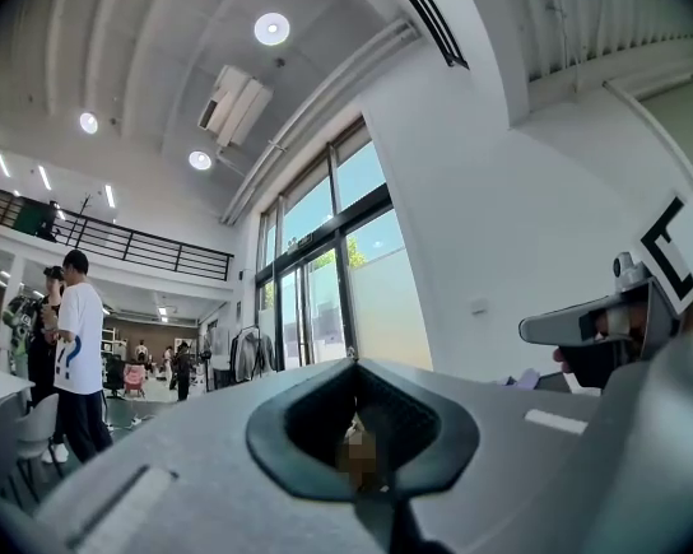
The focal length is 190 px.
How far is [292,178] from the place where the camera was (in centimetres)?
363.3

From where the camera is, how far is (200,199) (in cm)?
389.7

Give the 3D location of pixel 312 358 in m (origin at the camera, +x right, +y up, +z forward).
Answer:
(-0.452, -1.093, 2.468)

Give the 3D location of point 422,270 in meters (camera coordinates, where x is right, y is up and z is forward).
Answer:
(0.549, 0.043, 1.339)

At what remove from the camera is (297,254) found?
2.941m

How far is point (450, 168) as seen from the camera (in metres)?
1.257

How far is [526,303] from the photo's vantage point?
854 mm

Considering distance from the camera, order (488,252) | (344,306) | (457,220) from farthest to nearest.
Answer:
(344,306) → (457,220) → (488,252)

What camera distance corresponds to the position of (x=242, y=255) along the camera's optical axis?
4.081 m

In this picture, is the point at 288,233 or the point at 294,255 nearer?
the point at 294,255

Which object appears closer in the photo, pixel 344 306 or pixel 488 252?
pixel 488 252

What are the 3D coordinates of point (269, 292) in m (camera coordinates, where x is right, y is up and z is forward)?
(-1.510, -0.308, 3.643)

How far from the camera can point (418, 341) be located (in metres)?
1.579

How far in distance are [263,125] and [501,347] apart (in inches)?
189.25

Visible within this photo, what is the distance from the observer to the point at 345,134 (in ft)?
9.260

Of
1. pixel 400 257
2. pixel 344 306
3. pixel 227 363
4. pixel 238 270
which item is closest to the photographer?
pixel 400 257

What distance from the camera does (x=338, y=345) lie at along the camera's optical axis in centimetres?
220.2

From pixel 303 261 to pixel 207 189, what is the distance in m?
3.667

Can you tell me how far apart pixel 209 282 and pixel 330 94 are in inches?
176.01

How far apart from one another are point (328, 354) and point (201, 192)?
482.1 cm

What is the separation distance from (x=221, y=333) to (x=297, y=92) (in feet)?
17.514

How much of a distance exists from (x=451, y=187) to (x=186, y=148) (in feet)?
16.667

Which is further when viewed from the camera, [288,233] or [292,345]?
[288,233]
